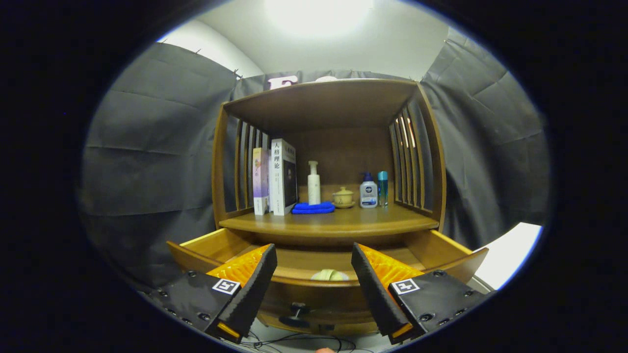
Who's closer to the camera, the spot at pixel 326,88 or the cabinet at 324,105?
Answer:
The spot at pixel 326,88.
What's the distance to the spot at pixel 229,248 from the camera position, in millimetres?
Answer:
341 millimetres.
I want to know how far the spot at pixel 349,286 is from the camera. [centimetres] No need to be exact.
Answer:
14 centimetres.
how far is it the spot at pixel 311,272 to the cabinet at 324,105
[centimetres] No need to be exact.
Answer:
51 centimetres.
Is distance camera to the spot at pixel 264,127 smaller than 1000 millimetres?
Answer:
Yes.
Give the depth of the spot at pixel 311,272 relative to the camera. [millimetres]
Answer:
300 millimetres.
